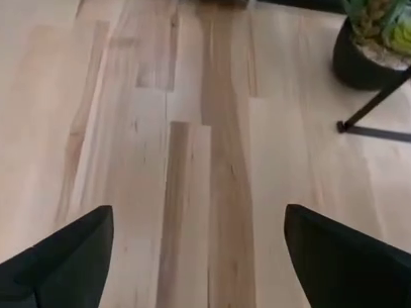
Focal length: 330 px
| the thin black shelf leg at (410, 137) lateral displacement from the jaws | right 26.9 cm |
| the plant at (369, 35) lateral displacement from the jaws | right 20.6 cm |
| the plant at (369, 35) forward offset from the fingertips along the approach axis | 29.2 cm |
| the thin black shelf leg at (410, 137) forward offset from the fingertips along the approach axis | 27.5 cm |
